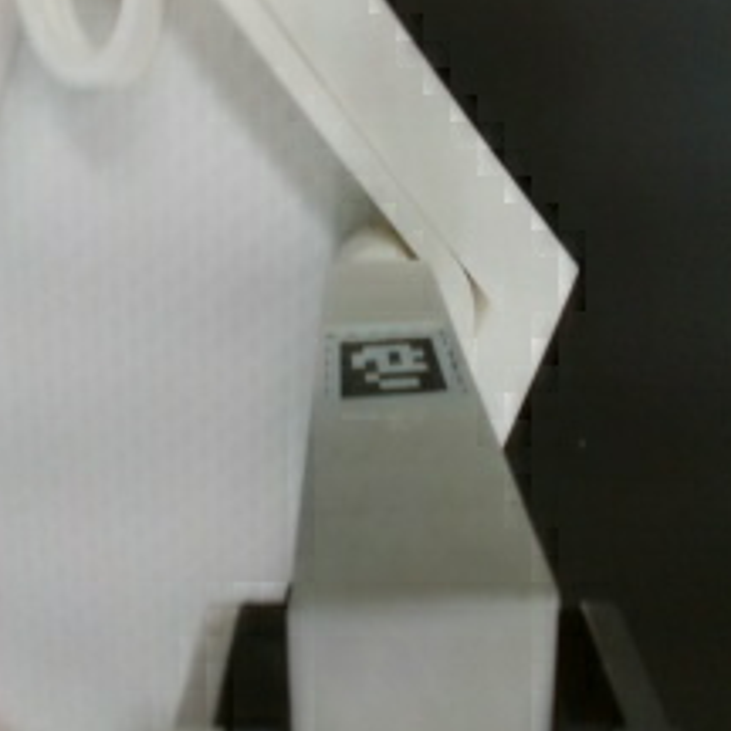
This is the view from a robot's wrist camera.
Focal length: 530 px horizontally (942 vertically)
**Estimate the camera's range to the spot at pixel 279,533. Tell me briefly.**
The spot at pixel 279,533 is at a depth of 20.2cm.

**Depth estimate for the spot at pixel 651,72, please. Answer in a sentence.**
The z-distance from the camera to the spot at pixel 651,72 is 18.6cm.

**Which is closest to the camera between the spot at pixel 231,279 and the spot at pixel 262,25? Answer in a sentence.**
Weighing the spot at pixel 231,279 against the spot at pixel 262,25 for camera distance, the nearer is the spot at pixel 262,25.

